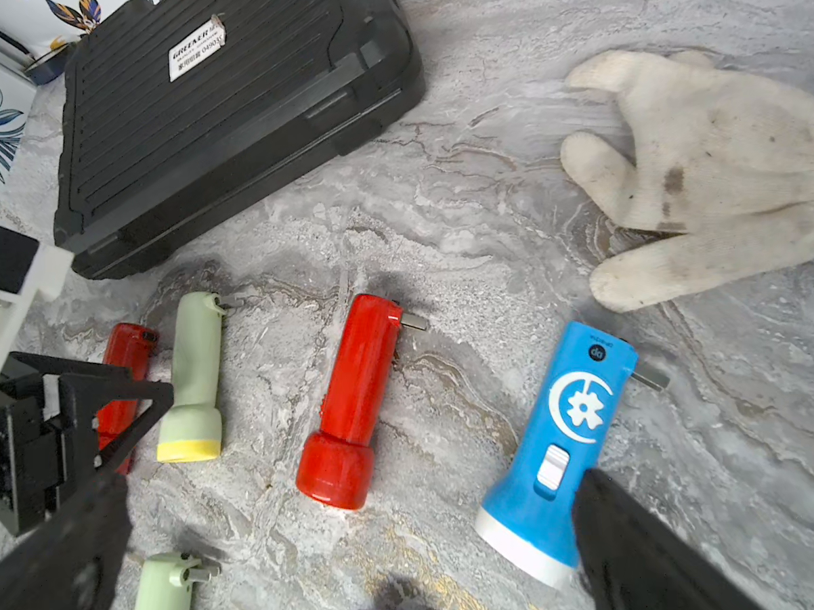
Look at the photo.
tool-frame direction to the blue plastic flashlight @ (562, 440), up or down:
Down
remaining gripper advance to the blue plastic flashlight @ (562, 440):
4 in
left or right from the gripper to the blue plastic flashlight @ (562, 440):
Right
